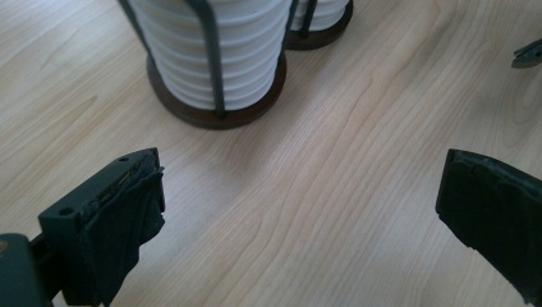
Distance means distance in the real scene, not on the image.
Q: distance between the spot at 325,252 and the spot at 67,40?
The distance is about 25.4 centimetres.
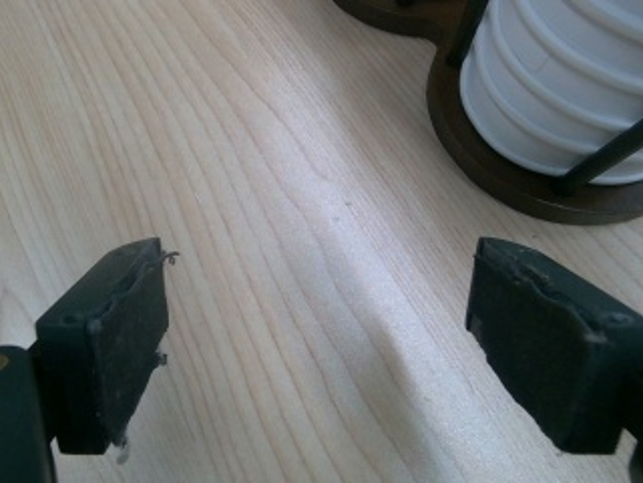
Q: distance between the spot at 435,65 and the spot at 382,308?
The distance is about 10.2 centimetres.
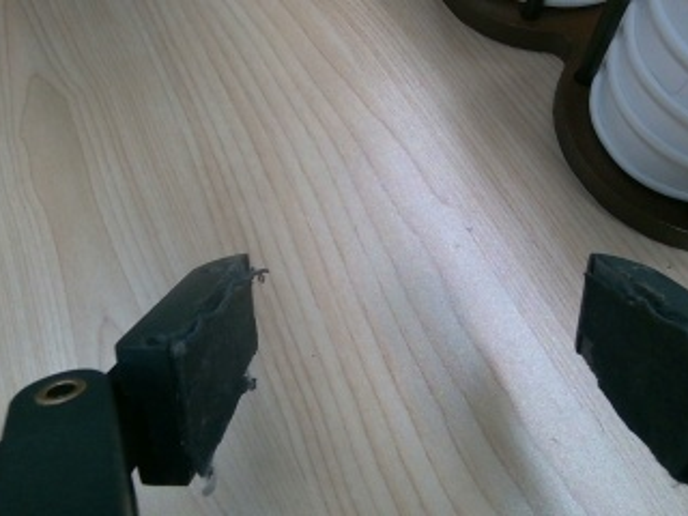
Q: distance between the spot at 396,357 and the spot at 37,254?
The distance is about 14.0 centimetres.
